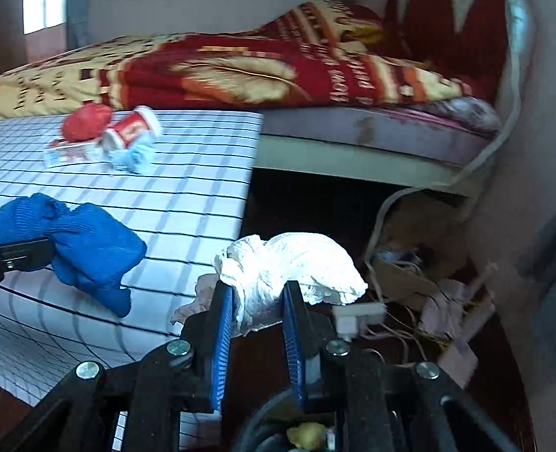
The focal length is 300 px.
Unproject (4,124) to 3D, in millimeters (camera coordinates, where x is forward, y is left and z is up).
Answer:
(549, 772, 281)

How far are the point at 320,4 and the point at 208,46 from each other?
872mm

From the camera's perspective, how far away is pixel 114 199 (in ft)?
1.112

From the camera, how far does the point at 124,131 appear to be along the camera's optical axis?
0.406 metres

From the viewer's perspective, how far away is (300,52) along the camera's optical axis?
899 mm

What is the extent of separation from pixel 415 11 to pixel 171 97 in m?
1.313

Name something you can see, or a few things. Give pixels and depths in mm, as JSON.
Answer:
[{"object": "plug strip", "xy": [364, 311], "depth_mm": 706}, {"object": "crumpled white tissue", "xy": [296, 267], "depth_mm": 130}]

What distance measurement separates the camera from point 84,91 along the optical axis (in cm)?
60.5

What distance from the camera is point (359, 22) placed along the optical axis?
1174 millimetres

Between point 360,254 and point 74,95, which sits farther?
point 360,254

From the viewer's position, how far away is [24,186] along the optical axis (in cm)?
34.7

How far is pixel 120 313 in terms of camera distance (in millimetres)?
186

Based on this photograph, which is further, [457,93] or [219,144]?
[457,93]

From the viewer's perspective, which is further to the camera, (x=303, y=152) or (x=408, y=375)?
(x=303, y=152)

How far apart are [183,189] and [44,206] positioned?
0.222 meters

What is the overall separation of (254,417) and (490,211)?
0.884 metres

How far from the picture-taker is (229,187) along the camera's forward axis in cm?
37.9

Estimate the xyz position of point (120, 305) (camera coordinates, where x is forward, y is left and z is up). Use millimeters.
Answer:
(181, 107, -56)
